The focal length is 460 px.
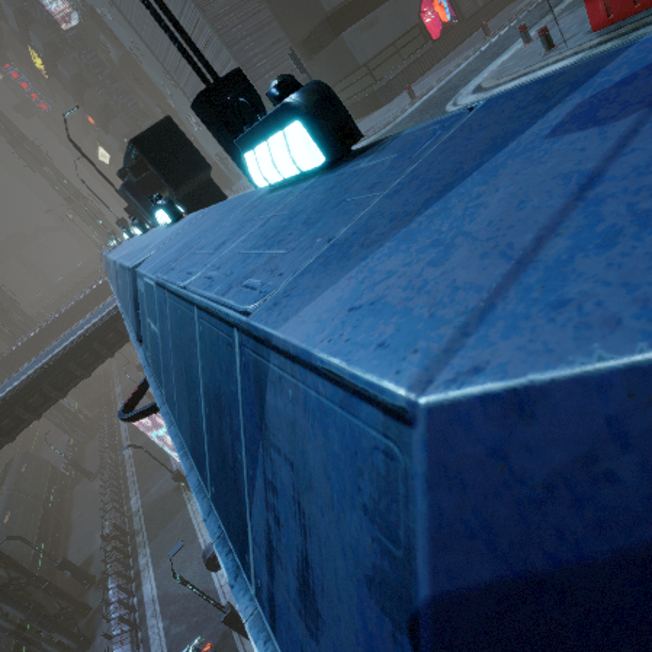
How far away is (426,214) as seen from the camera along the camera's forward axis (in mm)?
1087

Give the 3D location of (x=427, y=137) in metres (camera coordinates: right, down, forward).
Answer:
(0.39, -0.73, 1.69)

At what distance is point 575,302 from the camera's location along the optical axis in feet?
1.78

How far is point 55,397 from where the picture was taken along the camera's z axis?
77.1ft

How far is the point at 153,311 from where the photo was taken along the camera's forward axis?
381 centimetres

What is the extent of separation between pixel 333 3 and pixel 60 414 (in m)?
47.9

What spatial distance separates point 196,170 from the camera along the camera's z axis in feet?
37.3

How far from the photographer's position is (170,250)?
4.44 metres

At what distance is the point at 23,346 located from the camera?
48.6 meters

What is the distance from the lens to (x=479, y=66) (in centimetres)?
1391

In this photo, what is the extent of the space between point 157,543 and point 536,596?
32.7m

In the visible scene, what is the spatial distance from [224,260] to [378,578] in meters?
1.77

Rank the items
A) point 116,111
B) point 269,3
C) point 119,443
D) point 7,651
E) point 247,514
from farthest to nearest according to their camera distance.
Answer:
1. point 119,443
2. point 116,111
3. point 7,651
4. point 269,3
5. point 247,514

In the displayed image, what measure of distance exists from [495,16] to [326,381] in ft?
91.2

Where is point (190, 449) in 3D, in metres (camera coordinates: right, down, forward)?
(-0.69, 0.63, 2.62)

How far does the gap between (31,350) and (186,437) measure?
177 feet

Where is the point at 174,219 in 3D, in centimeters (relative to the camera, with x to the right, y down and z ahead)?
(-240, -175, 768)

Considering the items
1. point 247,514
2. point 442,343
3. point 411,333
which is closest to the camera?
point 442,343

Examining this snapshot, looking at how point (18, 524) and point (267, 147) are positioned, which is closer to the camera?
point (267, 147)

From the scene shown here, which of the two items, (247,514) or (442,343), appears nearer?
(442,343)

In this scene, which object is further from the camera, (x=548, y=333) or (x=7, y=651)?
(x=7, y=651)

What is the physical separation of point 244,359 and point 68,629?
30.8 m

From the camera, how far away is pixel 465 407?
0.56 m
